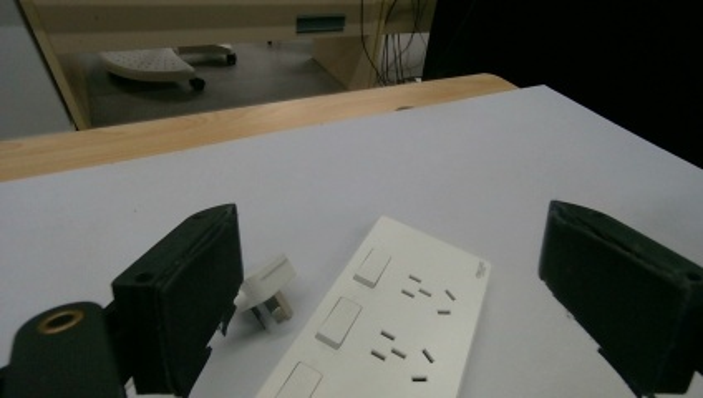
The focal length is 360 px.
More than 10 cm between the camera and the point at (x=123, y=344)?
no
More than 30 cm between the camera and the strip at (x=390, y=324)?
no
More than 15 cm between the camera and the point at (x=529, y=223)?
yes
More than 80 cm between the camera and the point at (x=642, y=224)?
no
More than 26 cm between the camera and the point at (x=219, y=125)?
yes
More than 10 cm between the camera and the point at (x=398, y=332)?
yes
